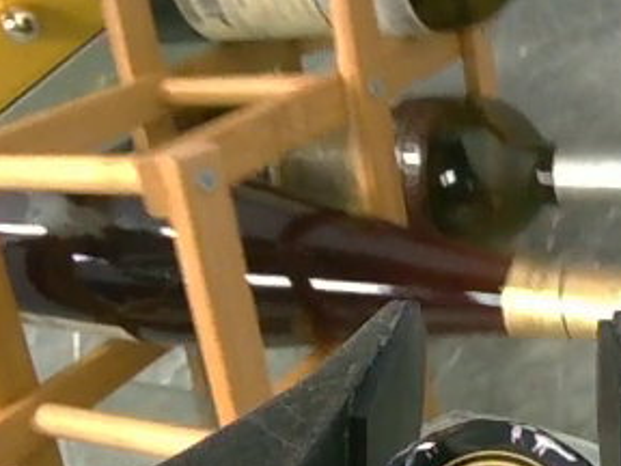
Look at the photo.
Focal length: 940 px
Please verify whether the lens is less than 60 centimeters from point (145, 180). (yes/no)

yes

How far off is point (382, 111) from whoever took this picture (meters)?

~0.395 meters

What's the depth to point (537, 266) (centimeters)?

~33.5 centimeters

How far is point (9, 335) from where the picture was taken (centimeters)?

~41.1 centimeters

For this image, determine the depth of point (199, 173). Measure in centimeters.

~31.4 centimeters

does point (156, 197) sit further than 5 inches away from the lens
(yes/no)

yes

